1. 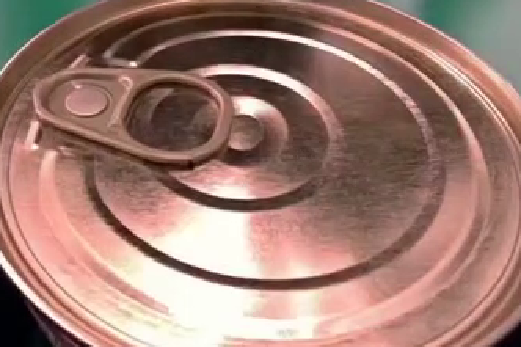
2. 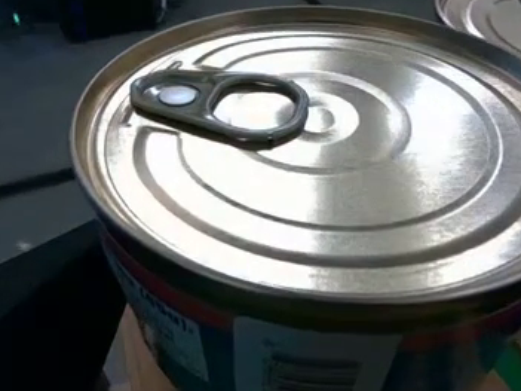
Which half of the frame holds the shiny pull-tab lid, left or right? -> left
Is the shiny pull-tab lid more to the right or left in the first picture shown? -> left
